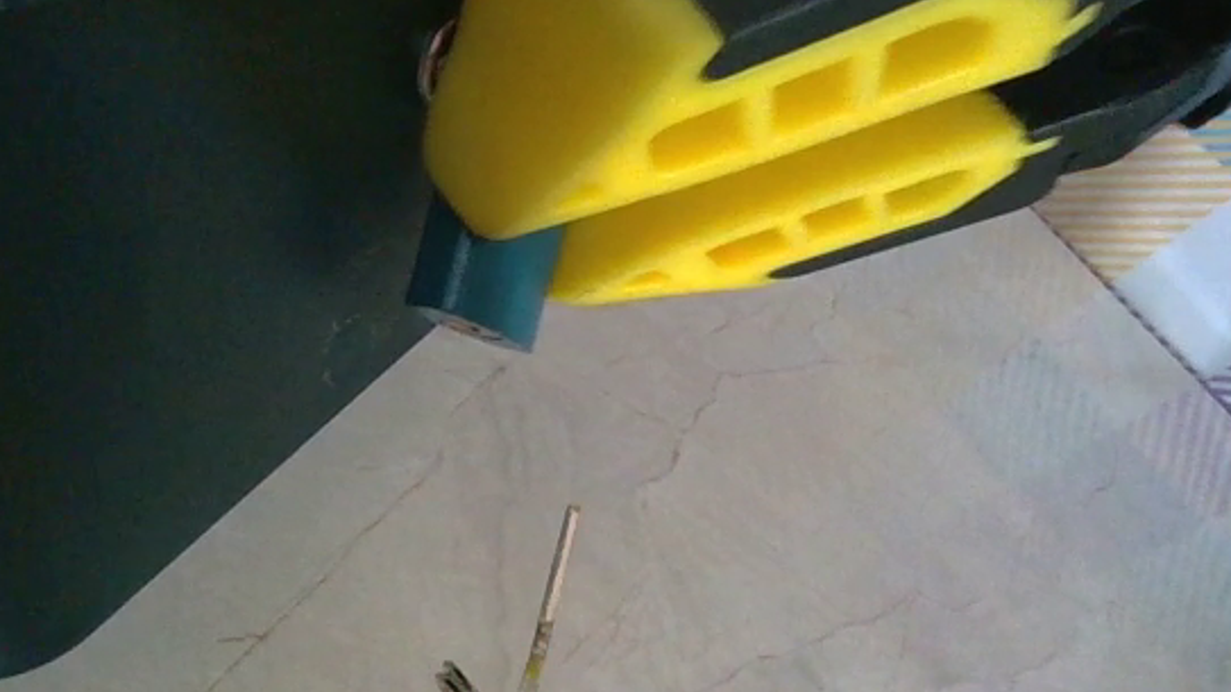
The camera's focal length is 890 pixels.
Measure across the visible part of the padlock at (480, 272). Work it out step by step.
Physical size ≈ 1.8 cm
Edges: (417, 256), (546, 290)
Size in the image = √((546 − 417)² + (290 − 256)²) = 133 px
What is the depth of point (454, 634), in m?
0.175
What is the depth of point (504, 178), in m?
0.099
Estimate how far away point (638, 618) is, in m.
0.201
